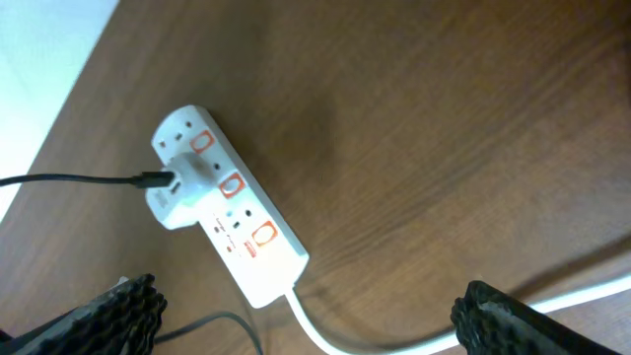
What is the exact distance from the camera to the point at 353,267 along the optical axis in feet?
0.889

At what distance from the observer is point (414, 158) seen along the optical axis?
0.249m

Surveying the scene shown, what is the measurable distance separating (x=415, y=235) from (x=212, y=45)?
0.275 meters

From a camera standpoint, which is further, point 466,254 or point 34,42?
point 34,42

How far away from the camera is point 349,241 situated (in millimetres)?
272

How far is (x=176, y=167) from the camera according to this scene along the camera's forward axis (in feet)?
0.901

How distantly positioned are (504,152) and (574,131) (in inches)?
1.63

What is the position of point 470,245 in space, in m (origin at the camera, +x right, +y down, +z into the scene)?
(0.116, 0.050, 0.233)

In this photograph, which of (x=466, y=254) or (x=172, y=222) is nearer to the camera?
(x=466, y=254)

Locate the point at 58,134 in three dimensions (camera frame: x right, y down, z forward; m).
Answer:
(-0.372, -0.061, 0.465)

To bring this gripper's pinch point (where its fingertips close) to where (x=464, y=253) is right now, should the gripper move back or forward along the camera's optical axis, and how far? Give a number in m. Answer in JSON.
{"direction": "forward", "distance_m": 0.140}

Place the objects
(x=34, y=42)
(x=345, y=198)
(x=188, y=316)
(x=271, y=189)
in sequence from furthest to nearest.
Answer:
(x=34, y=42), (x=188, y=316), (x=271, y=189), (x=345, y=198)

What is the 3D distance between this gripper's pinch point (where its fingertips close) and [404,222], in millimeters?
174

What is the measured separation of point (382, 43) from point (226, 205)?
0.194 metres

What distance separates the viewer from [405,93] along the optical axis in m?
0.251

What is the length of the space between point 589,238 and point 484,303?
0.179 meters

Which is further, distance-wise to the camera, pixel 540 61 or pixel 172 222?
pixel 172 222

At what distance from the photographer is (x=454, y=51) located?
236mm

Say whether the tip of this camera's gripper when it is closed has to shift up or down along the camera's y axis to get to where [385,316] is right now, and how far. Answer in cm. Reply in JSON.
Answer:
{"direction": "down", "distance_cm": 7.9}

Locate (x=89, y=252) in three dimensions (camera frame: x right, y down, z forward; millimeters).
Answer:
(-307, 105, 436)

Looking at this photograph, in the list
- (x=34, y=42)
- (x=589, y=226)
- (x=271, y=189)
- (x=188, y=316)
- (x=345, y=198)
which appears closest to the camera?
(x=589, y=226)

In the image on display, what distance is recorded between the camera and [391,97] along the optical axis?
0.256 metres

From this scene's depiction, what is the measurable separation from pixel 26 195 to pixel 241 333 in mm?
446

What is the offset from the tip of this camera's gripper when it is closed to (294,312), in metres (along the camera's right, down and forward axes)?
(-0.017, 0.091, 0.202)

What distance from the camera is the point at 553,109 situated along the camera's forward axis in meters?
0.210

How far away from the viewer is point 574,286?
0.208 m

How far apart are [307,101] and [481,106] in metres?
0.141
